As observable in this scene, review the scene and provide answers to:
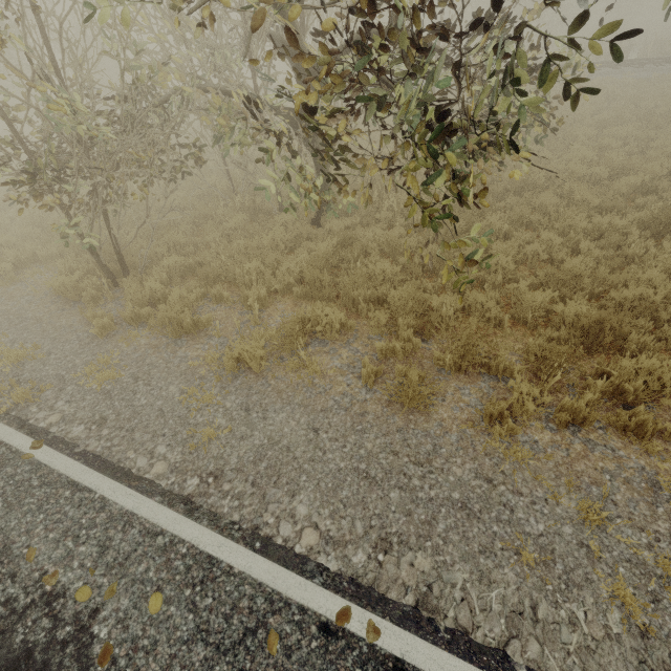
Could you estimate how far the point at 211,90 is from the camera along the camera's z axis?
20.1ft

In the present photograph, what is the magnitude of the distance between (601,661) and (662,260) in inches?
245

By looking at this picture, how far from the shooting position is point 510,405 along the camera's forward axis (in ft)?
13.7

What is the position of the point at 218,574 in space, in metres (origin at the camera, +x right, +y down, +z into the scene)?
(-1.04, 2.13, 2.99)

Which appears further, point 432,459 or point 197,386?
point 197,386

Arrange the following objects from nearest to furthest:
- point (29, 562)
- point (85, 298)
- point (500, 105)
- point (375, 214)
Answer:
1. point (500, 105)
2. point (29, 562)
3. point (85, 298)
4. point (375, 214)

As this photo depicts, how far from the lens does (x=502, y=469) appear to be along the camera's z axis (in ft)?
11.8

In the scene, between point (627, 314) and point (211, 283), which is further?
point (211, 283)

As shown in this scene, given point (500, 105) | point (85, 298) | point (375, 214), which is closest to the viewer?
point (500, 105)

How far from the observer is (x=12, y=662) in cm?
263

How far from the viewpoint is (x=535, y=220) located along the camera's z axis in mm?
7594

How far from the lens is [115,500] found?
11.8ft

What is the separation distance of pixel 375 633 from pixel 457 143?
3.93 meters

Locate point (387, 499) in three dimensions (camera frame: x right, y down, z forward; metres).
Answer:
(0.54, 1.71, 3.49)

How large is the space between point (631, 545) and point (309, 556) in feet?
9.52

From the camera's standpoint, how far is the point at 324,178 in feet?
26.7

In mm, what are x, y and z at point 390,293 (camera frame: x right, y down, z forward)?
(997, -769, 6078)

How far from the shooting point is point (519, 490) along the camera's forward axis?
135 inches

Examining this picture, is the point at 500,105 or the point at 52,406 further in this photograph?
the point at 52,406

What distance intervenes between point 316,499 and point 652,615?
288cm

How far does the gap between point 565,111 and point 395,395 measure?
15.7 m

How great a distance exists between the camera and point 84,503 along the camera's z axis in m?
3.58

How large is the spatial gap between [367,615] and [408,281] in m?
4.65
